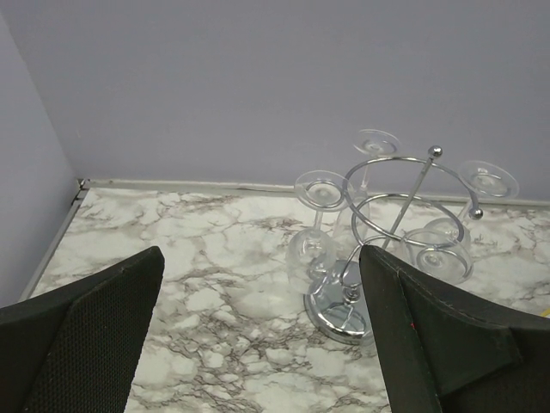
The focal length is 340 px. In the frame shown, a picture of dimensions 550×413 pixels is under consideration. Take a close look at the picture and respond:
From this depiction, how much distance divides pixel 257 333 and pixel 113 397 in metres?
0.421

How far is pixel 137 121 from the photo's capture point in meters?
0.631

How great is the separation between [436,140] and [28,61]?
74.8cm

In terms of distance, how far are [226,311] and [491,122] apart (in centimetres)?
60.8

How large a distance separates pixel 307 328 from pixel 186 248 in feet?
0.827

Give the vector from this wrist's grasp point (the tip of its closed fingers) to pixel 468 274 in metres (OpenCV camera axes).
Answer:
(0.188, 0.041, 0.168)

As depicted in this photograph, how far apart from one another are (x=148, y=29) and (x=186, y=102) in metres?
0.129

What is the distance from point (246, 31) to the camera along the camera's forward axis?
524 millimetres

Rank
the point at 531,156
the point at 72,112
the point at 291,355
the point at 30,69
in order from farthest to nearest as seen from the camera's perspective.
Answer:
the point at 531,156 > the point at 72,112 > the point at 30,69 > the point at 291,355

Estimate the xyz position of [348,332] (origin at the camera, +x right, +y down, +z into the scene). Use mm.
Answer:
(104, 180, 497)

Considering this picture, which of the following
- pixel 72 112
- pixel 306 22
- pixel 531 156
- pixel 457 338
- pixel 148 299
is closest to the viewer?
pixel 457 338

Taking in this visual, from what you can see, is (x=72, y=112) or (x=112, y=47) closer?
(x=112, y=47)

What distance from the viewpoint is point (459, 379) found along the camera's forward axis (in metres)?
0.071

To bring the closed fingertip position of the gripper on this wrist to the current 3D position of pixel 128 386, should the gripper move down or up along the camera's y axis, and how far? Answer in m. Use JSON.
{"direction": "down", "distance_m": 0.041}

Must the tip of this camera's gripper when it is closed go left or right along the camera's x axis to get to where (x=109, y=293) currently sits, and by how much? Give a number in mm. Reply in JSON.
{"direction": "left", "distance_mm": 43}

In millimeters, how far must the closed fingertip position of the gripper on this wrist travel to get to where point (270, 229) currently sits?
503

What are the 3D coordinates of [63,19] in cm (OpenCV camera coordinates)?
(-32.6, -29.0, 50.5)

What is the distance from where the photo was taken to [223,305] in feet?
1.737

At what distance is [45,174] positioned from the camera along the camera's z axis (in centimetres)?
60.6

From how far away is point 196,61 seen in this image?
55.5 centimetres

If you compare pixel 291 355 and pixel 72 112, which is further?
pixel 72 112

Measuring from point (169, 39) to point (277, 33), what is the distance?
0.558ft

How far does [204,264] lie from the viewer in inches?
22.86

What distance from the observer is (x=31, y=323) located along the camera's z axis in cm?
6.9

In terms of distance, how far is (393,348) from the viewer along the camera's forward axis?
0.358 feet

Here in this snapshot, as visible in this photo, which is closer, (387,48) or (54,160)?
(387,48)

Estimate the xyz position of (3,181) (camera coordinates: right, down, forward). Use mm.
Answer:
(-416, -44, 505)
